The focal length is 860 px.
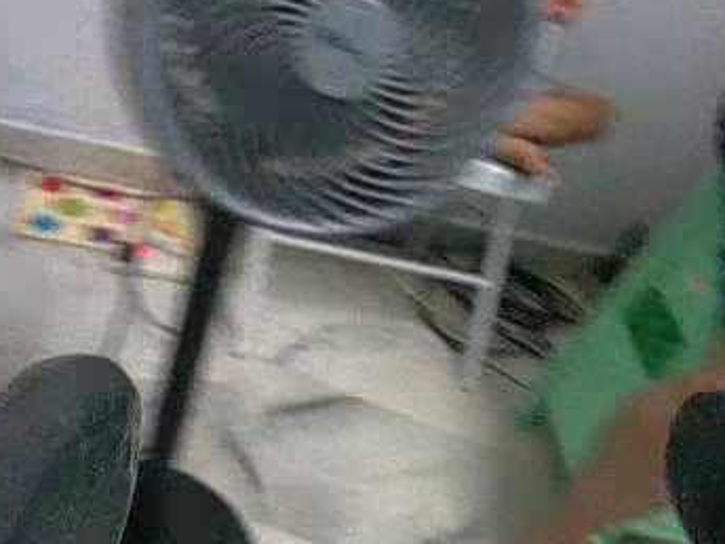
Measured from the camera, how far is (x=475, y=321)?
142.6cm

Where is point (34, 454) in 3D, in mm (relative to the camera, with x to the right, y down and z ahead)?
(-28, 16, 73)

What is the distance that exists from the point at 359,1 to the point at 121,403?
18.07 inches

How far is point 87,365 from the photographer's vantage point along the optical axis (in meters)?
0.094

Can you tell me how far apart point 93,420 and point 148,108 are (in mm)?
460

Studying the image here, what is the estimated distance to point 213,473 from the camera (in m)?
1.089

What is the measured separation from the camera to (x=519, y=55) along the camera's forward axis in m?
0.558

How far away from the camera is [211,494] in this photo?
1.040 metres

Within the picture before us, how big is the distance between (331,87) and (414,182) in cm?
8.6

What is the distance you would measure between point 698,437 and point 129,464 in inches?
2.59

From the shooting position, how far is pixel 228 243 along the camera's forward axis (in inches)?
28.05

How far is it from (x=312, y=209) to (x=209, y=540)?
56.4 cm

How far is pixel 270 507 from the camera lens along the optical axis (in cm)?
107.9

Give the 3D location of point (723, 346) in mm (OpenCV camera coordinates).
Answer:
(357, 76, 854)

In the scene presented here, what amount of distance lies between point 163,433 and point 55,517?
30.72 inches

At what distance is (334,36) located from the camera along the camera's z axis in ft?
1.712

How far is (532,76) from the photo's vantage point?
0.566 meters

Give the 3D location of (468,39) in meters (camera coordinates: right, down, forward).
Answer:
(0.065, -0.141, 0.548)
